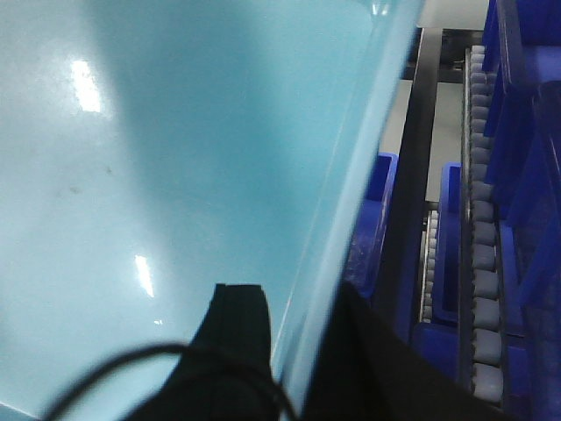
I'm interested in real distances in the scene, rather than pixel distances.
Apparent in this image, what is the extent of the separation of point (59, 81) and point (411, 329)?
1.243ft

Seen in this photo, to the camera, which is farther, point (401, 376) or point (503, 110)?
point (503, 110)

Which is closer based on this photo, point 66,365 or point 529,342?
point 66,365

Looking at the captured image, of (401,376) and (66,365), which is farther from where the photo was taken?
(66,365)

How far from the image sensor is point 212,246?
0.175 m

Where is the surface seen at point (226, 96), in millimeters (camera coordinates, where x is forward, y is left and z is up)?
(182, 22, 42)

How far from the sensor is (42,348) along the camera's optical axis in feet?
0.589

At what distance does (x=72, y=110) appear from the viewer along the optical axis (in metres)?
0.186

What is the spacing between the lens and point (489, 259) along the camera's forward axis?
19.04 inches

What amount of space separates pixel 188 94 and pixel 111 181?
0.159 feet

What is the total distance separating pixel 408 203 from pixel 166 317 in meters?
0.388

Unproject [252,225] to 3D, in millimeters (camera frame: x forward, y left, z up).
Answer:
(176, 11, -12)

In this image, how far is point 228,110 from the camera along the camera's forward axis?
18.2 centimetres

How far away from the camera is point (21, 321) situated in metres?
0.180

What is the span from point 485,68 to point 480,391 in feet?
1.795

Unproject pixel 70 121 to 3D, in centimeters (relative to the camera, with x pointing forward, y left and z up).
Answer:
(18.6, 8.9, 3.2)

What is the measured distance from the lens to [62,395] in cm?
18.0

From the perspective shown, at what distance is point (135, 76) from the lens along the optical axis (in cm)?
18.6

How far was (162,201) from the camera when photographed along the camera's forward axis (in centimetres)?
17.9

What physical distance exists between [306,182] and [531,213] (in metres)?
0.355

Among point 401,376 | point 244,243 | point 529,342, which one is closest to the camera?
point 401,376

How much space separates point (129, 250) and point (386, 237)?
0.345m

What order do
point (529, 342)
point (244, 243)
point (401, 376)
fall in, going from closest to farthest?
point (401, 376), point (244, 243), point (529, 342)
